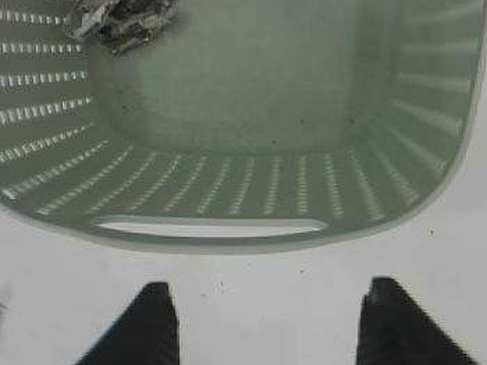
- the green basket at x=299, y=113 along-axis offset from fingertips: 159 mm
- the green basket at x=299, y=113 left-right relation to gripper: right
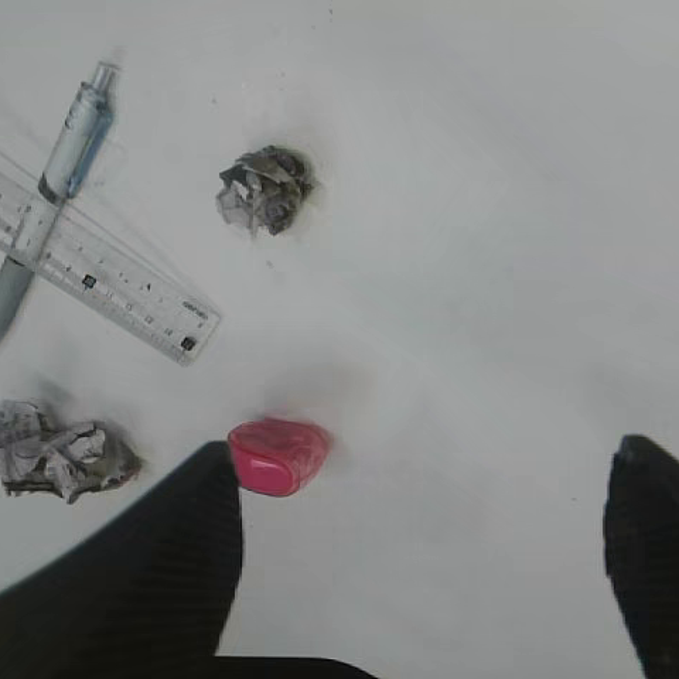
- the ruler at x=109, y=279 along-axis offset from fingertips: 191 mm
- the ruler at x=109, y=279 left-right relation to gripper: left
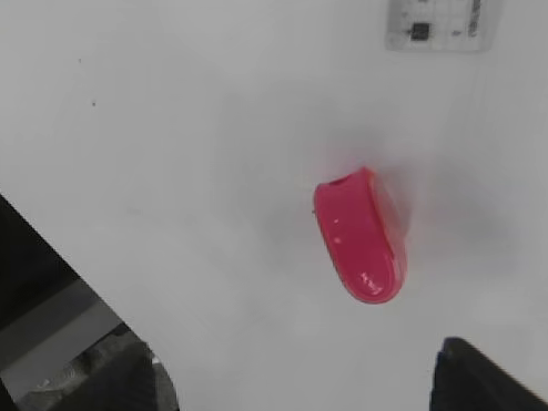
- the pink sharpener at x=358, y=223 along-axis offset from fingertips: 47 mm
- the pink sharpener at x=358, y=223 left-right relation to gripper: right
